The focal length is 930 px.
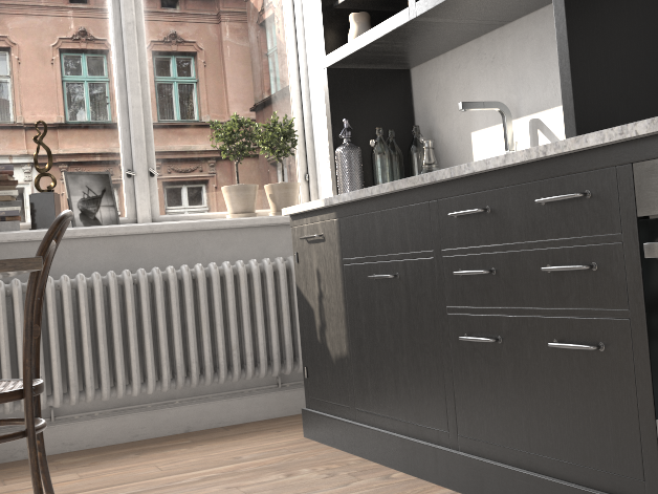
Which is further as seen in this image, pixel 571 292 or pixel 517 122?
pixel 517 122

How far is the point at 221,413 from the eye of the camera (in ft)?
14.2

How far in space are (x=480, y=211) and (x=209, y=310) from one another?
6.98ft

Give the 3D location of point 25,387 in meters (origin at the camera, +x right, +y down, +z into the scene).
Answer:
(-0.79, 0.37, 2.50)

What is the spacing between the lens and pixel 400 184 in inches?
114

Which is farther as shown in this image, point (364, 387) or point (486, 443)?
point (364, 387)

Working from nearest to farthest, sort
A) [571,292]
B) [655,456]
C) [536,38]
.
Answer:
[655,456] < [571,292] < [536,38]

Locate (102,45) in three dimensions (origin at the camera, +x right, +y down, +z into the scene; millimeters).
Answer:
(-1064, -949, 4458)

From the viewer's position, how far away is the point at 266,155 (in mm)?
4593

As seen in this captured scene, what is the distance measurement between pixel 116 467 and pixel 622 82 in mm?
2356

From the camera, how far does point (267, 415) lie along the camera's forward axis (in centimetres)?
442

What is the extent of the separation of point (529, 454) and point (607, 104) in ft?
3.17

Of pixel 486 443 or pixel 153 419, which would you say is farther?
pixel 153 419

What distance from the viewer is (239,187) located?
444 centimetres

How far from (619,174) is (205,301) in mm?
2486

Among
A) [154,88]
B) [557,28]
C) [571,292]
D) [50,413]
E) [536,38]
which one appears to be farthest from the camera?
[154,88]

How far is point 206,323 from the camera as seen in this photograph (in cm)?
416

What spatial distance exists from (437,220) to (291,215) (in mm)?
1191

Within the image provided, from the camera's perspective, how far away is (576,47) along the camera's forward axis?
2460 millimetres

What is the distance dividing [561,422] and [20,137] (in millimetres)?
2967

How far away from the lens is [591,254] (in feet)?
6.95

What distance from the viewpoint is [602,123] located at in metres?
2.48

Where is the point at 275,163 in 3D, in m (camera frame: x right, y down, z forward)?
(-0.27, -0.43, 4.77)
